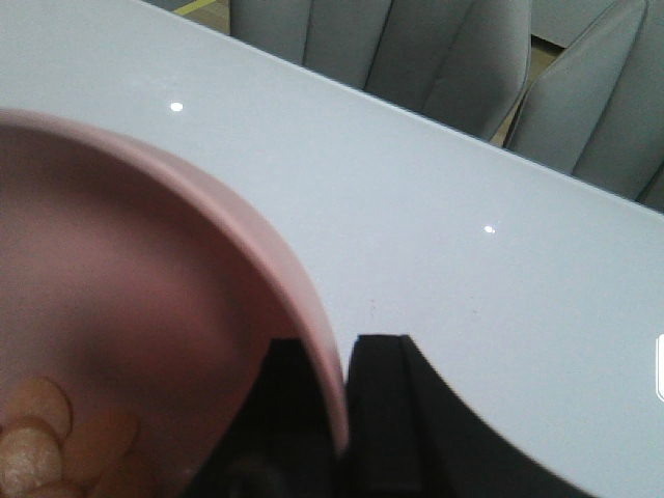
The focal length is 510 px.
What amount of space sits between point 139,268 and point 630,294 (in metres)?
0.472

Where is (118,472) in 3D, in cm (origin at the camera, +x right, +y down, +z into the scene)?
(-6.2, 6.9, 15.1)

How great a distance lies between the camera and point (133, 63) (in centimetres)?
59.3

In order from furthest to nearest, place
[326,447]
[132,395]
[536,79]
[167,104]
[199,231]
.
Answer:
[536,79] > [167,104] > [132,395] > [199,231] > [326,447]

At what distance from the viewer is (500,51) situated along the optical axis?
0.750 m

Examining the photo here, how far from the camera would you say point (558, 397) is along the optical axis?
1.262ft

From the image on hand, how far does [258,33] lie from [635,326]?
702 mm

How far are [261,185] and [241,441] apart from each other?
41.7 centimetres

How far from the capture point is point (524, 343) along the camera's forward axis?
415 millimetres

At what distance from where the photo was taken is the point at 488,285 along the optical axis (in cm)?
45.2

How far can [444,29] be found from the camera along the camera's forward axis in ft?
2.704

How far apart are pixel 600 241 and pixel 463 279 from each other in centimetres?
17.9

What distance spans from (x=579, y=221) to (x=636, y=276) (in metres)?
0.078

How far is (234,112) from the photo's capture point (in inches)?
22.26

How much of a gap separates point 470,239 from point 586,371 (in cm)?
15.1

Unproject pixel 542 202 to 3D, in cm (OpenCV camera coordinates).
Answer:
(23.0, -3.7, 55.5)

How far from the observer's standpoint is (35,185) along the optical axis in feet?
0.427

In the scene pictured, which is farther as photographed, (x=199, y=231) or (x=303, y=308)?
(x=199, y=231)

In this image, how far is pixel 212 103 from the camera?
0.570 metres

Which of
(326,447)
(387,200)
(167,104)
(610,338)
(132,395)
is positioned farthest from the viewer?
(167,104)

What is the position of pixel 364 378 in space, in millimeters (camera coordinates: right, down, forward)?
(7, 27, 98)

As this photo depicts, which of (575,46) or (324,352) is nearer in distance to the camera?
(324,352)
